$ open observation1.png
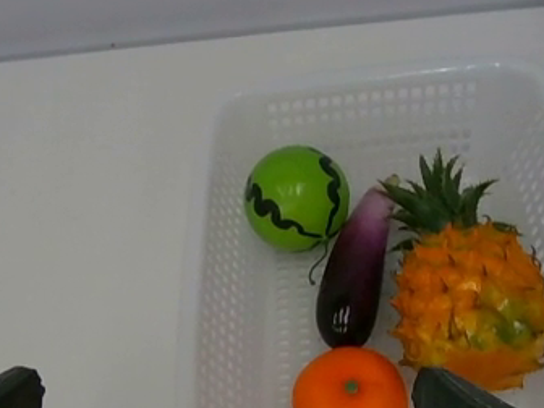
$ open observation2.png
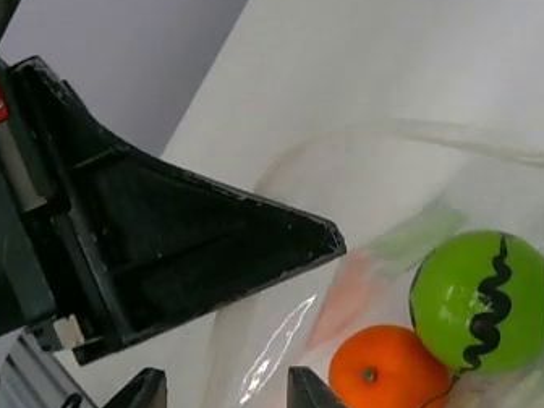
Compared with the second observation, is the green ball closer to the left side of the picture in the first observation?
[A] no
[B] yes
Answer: [B]
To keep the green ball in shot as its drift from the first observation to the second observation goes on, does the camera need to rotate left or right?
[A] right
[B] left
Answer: [A]
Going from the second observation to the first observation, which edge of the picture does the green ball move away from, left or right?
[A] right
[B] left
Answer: [A]
